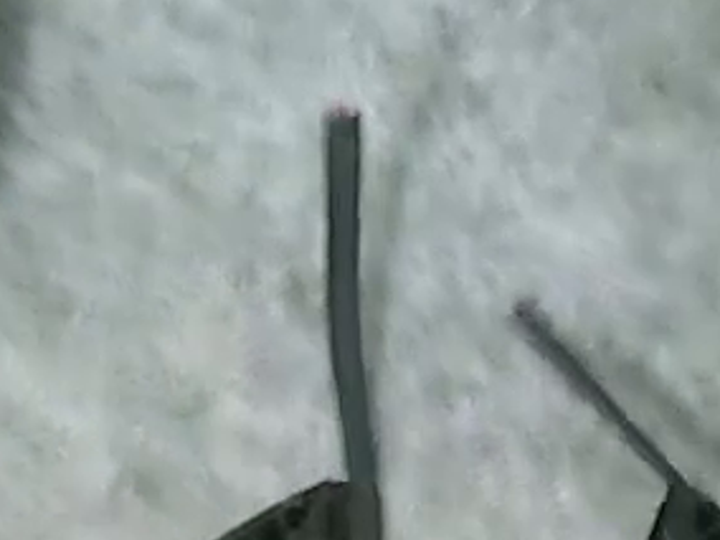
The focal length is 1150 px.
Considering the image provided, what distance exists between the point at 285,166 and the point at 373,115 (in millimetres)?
17

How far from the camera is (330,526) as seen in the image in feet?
0.390

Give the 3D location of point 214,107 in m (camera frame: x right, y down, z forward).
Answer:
(-0.024, -0.027, 0.192)

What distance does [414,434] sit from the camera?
208 millimetres

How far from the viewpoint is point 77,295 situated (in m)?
0.209

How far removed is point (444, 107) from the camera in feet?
0.609

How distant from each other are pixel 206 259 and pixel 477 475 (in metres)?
0.063

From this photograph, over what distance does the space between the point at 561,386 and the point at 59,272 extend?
0.301 ft

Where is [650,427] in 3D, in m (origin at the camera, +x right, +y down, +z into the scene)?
(0.053, 0.028, 0.205)

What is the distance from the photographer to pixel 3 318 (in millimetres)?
211

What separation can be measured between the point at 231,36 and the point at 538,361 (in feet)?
0.249

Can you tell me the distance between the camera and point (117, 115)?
0.198 m

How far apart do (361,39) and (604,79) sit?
0.039 m

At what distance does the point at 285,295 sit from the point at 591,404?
0.058 m

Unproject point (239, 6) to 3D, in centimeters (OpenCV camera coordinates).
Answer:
(-1.9, -4.2, 18.5)

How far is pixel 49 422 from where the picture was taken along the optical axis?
0.710 ft

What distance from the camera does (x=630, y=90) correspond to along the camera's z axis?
7.20 inches

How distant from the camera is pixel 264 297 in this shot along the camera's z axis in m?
0.202
